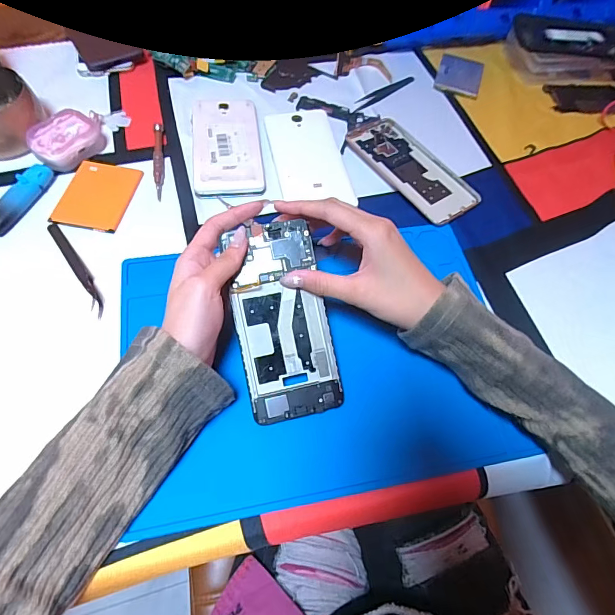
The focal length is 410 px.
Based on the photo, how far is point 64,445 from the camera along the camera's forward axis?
0.245 meters

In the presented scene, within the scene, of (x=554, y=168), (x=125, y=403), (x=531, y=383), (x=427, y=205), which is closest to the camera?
(x=125, y=403)

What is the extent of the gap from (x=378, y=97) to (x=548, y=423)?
419mm

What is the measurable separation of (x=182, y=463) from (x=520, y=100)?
0.580 m

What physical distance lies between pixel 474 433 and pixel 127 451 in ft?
0.838

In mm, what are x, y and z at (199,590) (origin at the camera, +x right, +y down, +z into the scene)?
(-139, 365, 527)

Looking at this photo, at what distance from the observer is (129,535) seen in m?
0.276

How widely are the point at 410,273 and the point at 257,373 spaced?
0.448 ft

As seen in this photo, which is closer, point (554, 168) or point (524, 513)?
point (554, 168)

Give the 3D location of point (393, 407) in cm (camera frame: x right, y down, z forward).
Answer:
(6.9, 8.0, 32.6)

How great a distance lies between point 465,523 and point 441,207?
0.332m

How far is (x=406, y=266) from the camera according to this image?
29.5 cm

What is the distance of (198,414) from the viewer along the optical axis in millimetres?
282

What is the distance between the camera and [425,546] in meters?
0.409

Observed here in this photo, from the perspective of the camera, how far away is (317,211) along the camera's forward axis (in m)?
0.306

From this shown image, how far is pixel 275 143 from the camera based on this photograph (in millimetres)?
451

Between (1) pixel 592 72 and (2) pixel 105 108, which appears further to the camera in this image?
(1) pixel 592 72

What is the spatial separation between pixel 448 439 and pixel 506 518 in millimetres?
943

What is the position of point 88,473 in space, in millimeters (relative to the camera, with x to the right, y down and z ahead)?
(-132, 101, 246)

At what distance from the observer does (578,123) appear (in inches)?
20.09

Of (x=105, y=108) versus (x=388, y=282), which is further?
(x=105, y=108)

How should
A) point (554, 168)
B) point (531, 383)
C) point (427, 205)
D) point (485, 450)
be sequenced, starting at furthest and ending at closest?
1. point (554, 168)
2. point (427, 205)
3. point (485, 450)
4. point (531, 383)

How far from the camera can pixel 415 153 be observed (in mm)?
467
